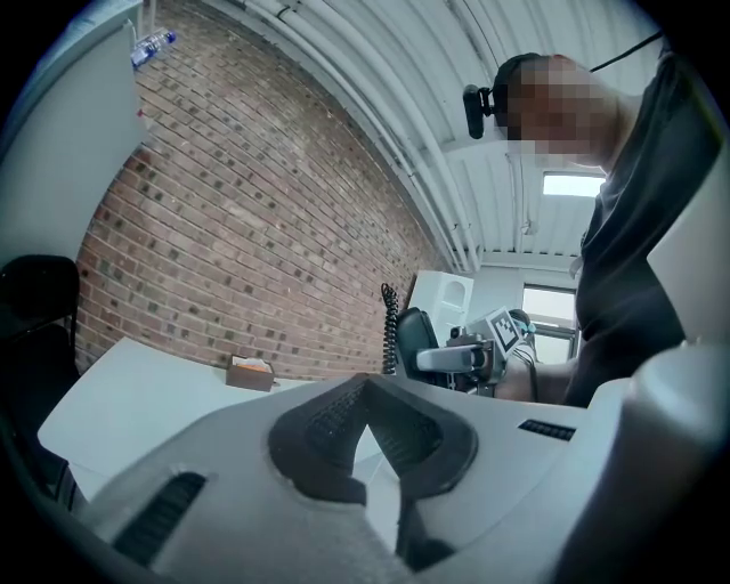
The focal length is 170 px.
Input: Tell me if the point at column 233, row 200 is farther away than the telephone located at column 413, row 341.
Output: yes
Input: camera to the point at column 396, row 183 distance pls
Output: 1452 millimetres
Input: Estimate the distance that separates the point at column 519, row 227 and the point at column 257, row 188.
Output: 2773 millimetres
Input: Camera-to-point at column 421, row 274 range?
Output: 1726 millimetres
Input: how far is the telephone located at column 413, row 341 from the point at column 233, row 200 in real life
Output: 906 millimetres
Input: Which has the larger distance to the camera, the point at column 257, row 188 or the point at column 483, row 382?
Output: the point at column 257, row 188
Input: Let me know the depth of the point at column 519, row 227.
Output: 1732 millimetres
